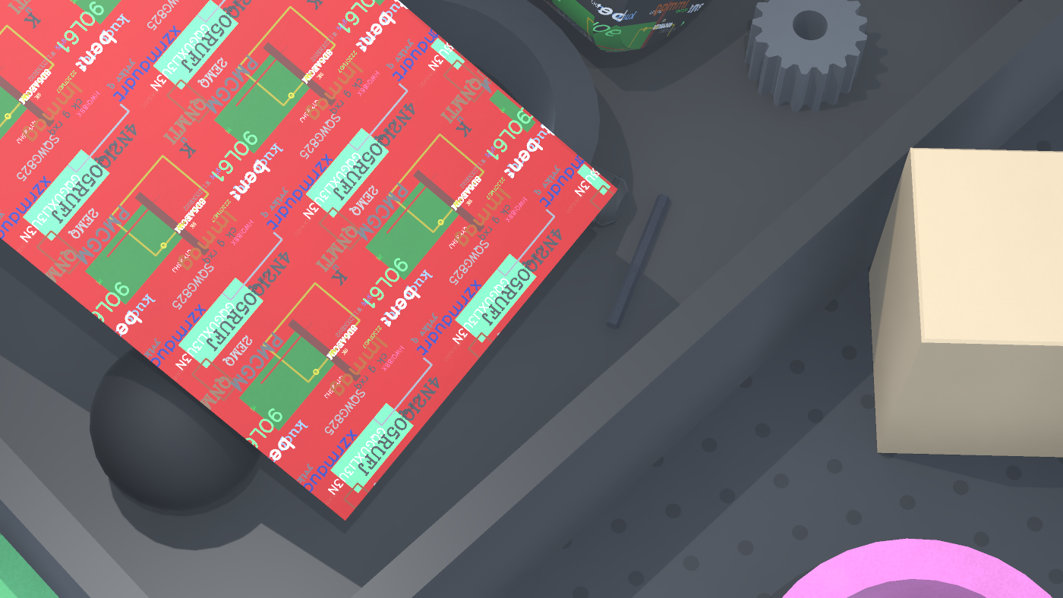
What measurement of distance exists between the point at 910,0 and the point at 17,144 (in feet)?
1.029

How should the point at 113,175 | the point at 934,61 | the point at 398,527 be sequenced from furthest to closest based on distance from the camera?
the point at 934,61 → the point at 398,527 → the point at 113,175

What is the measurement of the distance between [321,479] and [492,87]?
0.122 metres

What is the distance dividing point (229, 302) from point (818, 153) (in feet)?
0.709

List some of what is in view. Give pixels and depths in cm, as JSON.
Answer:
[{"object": "gear", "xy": [805, 50], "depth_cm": 73.8}]

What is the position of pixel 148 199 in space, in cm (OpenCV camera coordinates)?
(-10.7, -2.8, 63.4)

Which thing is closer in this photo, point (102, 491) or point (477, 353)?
point (477, 353)

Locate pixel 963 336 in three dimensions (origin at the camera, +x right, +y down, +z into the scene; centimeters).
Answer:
(12.0, 1.0, 63.1)

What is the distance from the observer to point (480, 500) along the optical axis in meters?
0.618

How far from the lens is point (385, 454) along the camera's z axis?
64.5 centimetres

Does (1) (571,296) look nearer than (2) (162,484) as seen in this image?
No

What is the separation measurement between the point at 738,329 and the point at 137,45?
19.0 centimetres

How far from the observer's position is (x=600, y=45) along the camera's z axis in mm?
729

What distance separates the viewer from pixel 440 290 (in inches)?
25.50

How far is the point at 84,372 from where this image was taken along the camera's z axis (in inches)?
28.02

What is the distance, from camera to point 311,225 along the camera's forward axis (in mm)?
642

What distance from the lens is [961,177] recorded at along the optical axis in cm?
65.3

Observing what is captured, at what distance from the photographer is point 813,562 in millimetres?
691
